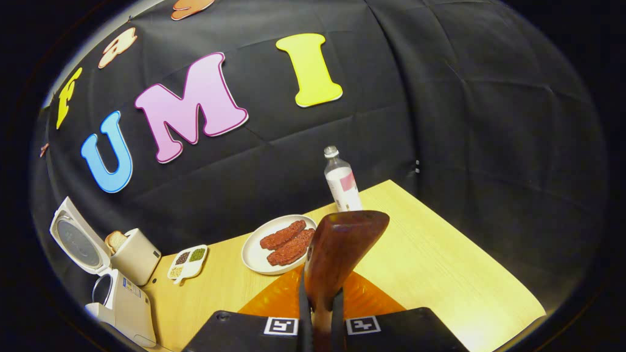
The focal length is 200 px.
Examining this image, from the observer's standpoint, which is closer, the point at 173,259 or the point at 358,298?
the point at 358,298

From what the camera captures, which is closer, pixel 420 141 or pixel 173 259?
pixel 173 259

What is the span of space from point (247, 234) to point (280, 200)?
18.6 centimetres

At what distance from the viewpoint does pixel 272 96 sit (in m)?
0.565

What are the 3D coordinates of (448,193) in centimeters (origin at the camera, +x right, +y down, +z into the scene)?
(58.3, 8.4, 69.6)

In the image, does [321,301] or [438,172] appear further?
[438,172]

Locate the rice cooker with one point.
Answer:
(117,300)

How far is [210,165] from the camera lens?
574 mm

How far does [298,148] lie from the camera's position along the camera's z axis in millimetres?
637

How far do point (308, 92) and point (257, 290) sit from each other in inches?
25.32

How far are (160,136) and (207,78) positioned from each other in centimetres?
26.6

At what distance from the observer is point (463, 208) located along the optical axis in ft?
2.079

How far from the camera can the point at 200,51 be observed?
44.2 centimetres

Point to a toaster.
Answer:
(132, 254)

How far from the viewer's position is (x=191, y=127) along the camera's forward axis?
520 mm

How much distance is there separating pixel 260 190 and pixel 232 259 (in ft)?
0.922

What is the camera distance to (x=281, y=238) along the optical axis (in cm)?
45.7

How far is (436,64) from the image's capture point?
481 millimetres

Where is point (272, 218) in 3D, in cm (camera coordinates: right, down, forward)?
(-14.7, 17.5, 68.5)
